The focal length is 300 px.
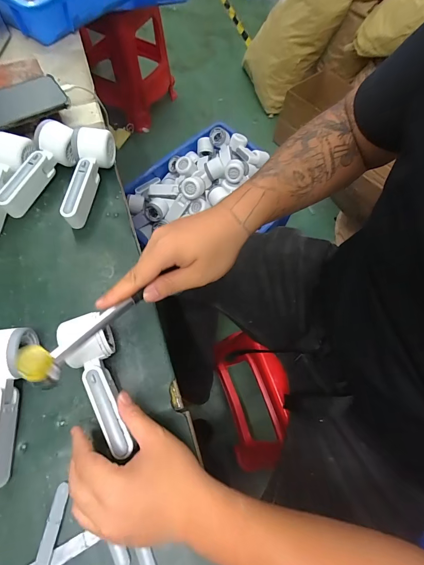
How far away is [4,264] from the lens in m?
0.43

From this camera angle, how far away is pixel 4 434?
32.7 cm

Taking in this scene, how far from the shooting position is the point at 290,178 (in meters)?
0.34

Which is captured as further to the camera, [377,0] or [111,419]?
[377,0]

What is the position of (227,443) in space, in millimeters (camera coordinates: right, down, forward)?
(53, 542, 1017)

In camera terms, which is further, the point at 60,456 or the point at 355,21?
the point at 355,21

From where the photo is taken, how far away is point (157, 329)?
0.41 metres

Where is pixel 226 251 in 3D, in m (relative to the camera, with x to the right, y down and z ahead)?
(0.016, -0.033, 0.318)

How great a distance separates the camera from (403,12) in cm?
117.8

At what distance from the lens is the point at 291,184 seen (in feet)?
1.12

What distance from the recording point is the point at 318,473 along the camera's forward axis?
425 millimetres

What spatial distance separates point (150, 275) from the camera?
0.30 m

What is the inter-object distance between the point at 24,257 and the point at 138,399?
0.26m

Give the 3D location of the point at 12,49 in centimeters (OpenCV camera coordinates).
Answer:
(-39.2, -45.8, 57.5)

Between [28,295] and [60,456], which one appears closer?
[60,456]

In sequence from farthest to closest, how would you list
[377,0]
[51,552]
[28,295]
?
[377,0], [28,295], [51,552]

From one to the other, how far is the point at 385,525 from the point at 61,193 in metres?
0.65

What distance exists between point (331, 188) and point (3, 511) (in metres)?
0.53

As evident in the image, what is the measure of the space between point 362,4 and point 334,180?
5.146ft

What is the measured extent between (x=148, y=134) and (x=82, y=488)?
61.29 inches

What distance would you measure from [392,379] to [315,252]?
26.2 cm

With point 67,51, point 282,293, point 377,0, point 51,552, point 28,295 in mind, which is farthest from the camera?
point 377,0

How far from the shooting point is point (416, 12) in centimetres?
117.3
